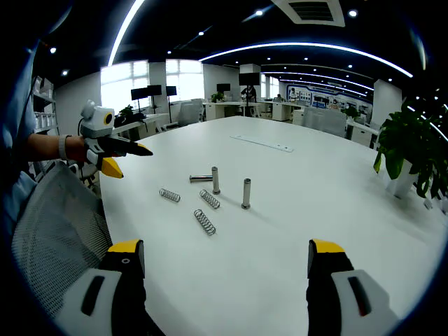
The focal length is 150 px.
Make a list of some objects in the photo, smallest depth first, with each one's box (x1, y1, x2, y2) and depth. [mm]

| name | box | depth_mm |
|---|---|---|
| metal spring | [194, 209, 216, 236] | 220 |
| white desk | [101, 117, 447, 336] | 264 |
| metal pin | [241, 178, 251, 209] | 268 |
| metal spring | [200, 190, 220, 209] | 301 |
| metal spring | [159, 188, 181, 202] | 301 |
| metal pin | [211, 167, 220, 195] | 310 |
| metal pin | [189, 175, 213, 183] | 356 |
| white desk | [112, 113, 168, 134] | 2010 |
| black monitor | [239, 73, 260, 86] | 3018 |
| black monitor | [131, 88, 149, 101] | 3318 |
| black monitor | [147, 85, 162, 96] | 3717 |
| white desk | [204, 102, 259, 121] | 3776 |
| black monitor | [166, 86, 177, 96] | 3939 |
| green potted plant | [211, 92, 225, 103] | 3956 |
| white desk | [262, 102, 302, 121] | 4542 |
| black monitor | [217, 83, 230, 93] | 5210 |

